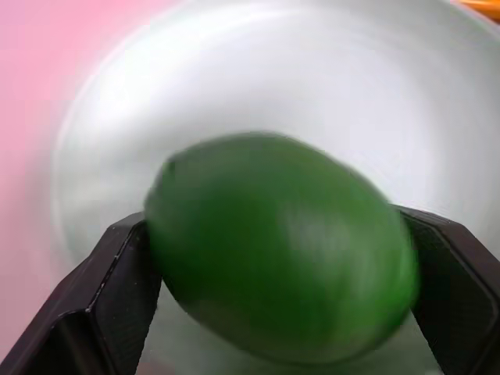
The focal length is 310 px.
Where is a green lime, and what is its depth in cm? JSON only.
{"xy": [280, 249], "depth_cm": 6.3}
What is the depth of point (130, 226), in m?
0.074
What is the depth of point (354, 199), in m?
0.069
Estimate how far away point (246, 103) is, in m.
0.132
